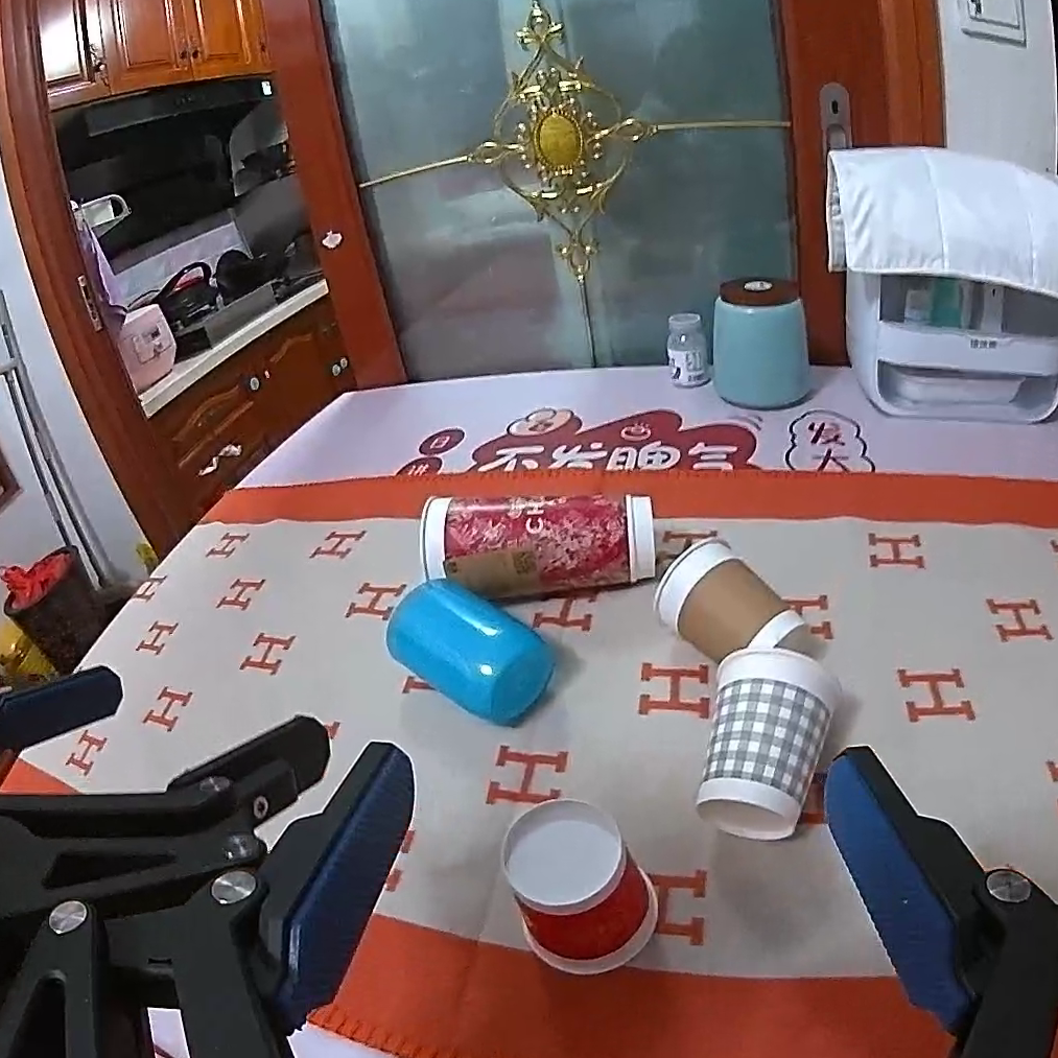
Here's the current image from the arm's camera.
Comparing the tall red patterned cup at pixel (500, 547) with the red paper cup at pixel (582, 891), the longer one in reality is the tall red patterned cup.
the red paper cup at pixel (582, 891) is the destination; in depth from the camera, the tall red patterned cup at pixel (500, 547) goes closer
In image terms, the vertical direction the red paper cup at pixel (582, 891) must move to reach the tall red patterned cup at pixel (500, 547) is up.
